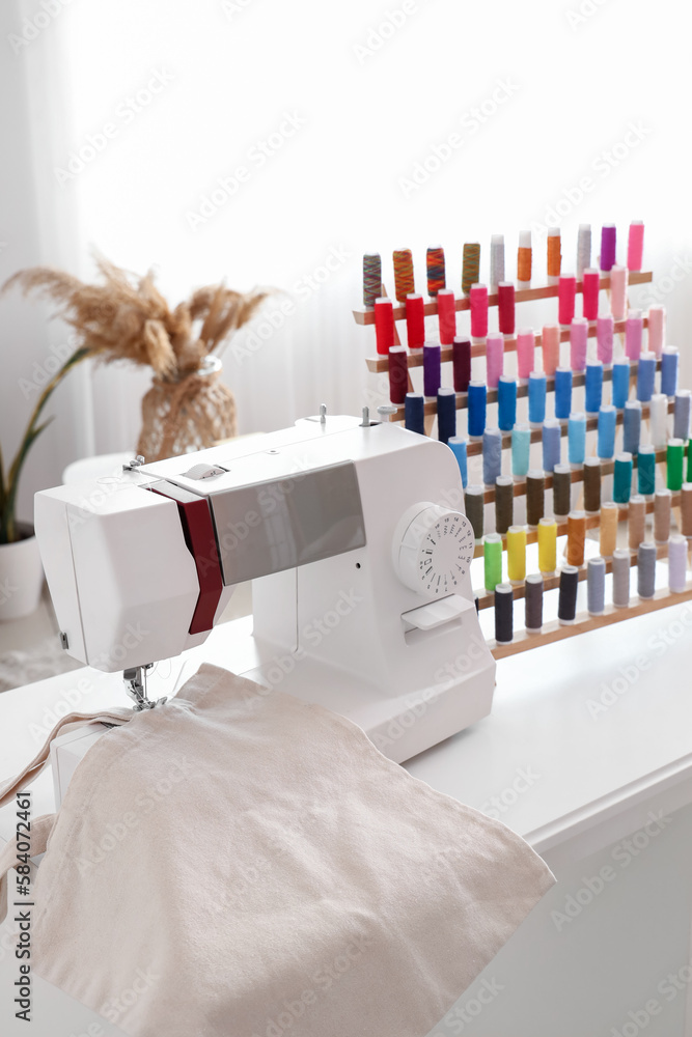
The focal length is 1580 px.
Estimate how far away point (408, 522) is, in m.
1.313
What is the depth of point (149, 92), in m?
2.269
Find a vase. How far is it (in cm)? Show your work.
Position in the image: (187, 413)
Opposite edges: (137, 452), (223, 384)
Size in the image = √((223 - 137)² + (452 - 384)²) = 110 px
Real size ≈ 14.5 cm
Distance = focal length · real size / size in the image = 1580 · 14.5 / 110 = 208.3 cm
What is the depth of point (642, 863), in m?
1.354
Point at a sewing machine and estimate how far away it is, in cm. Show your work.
Position in the image: (303, 560)
Opposite edges: (35, 526), (474, 607)
Size in the image = √((474 - 35)² + (607 - 526)²) = 446 px
Real size ≈ 36.8 cm
Distance = focal length · real size / size in the image = 1580 · 36.8 / 446 = 130.4 cm
